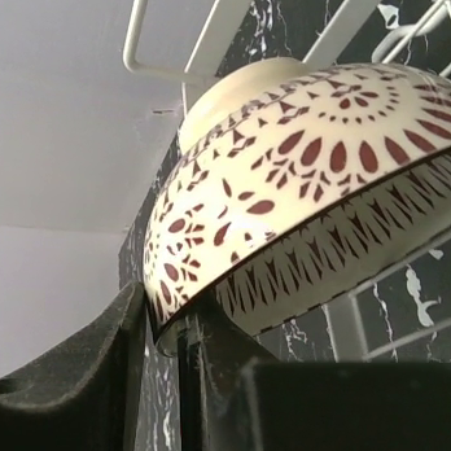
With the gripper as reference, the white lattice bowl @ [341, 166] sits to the right.
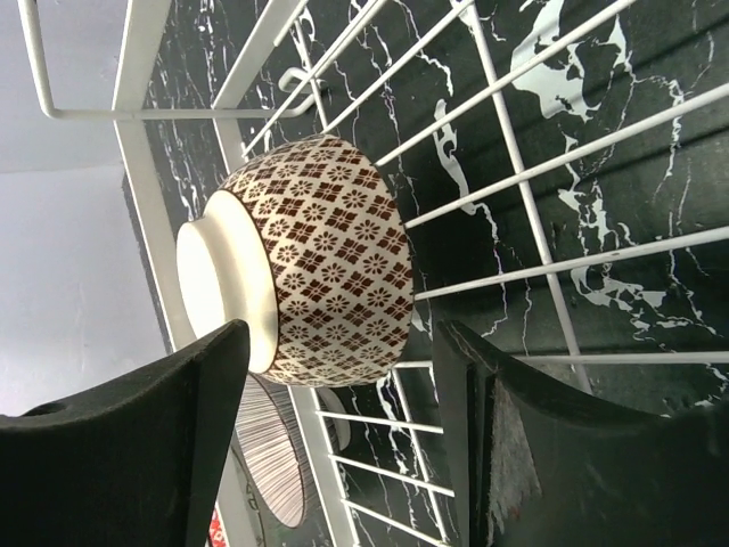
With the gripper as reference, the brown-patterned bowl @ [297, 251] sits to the left.
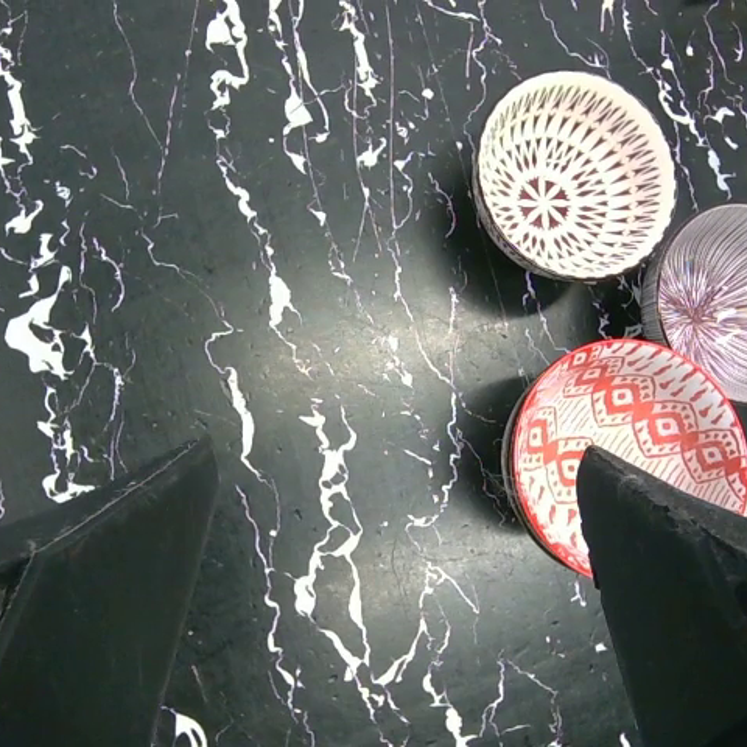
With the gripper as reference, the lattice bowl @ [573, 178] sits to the right.
